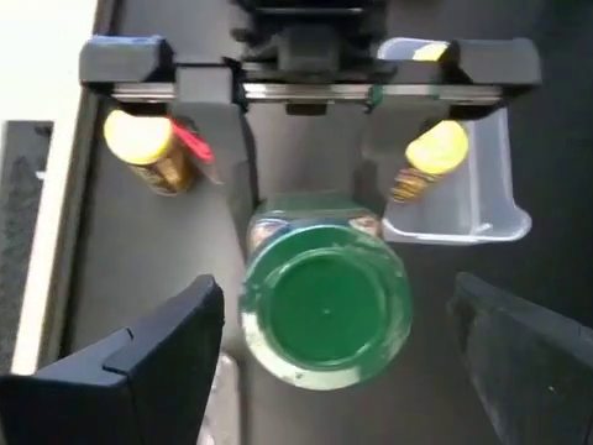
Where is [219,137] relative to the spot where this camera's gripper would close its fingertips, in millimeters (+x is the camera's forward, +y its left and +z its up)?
(53, 42, 54)

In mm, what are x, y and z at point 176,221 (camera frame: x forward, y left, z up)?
(421, 127, 1)

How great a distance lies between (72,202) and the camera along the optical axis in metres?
0.401

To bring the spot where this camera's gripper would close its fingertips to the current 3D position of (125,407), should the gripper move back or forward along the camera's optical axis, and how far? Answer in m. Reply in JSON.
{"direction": "back", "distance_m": 0.053}

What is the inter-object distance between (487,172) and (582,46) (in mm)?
236

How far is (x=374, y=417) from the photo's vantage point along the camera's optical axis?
1.278 ft

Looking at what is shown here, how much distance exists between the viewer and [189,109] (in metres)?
0.157

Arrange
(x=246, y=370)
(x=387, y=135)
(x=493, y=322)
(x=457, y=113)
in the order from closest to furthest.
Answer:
(x=493, y=322) → (x=387, y=135) → (x=457, y=113) → (x=246, y=370)

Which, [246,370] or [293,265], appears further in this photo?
[246,370]

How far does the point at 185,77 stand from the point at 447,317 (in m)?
0.361

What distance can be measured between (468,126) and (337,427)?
1.172 feet

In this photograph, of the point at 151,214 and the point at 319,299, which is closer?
the point at 319,299

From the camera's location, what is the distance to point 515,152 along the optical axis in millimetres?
459

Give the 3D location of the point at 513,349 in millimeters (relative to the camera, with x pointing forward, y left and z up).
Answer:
(77, -43, -25)

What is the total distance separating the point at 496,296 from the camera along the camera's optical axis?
0.288 feet

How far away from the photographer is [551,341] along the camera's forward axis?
0.221 feet

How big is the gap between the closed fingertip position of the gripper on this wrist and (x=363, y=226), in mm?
26

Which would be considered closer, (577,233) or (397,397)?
(397,397)

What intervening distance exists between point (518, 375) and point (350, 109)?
1.361ft

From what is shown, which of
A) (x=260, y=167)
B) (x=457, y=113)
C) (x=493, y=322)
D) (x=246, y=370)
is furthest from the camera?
(x=260, y=167)

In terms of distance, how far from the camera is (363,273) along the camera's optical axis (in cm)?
10.1

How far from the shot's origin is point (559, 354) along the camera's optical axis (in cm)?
6.5

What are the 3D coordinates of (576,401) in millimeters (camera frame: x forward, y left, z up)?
(62, -45, -28)

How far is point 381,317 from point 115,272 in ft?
1.213

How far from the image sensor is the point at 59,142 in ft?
1.371

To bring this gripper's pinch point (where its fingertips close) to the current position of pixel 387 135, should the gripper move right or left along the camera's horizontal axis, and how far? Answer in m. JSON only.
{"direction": "right", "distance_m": 0.026}

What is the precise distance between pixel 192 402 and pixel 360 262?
5.0 cm
